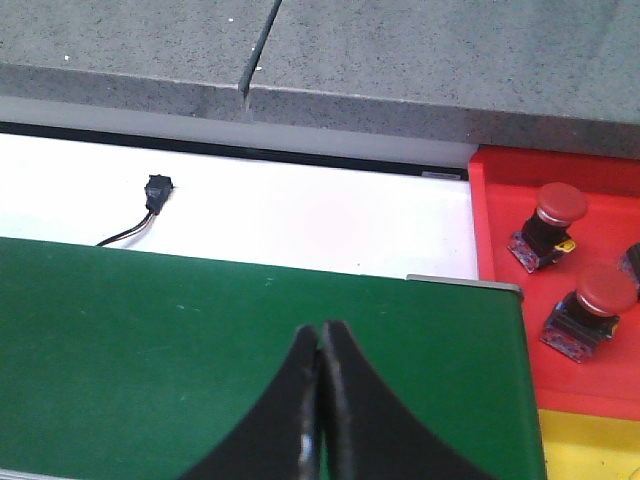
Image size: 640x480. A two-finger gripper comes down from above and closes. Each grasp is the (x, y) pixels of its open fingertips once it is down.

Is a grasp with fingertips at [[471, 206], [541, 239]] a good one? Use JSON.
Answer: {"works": false, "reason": "finger_hits_object"}

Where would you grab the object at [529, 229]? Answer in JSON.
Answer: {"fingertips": [[513, 208], [586, 242]]}

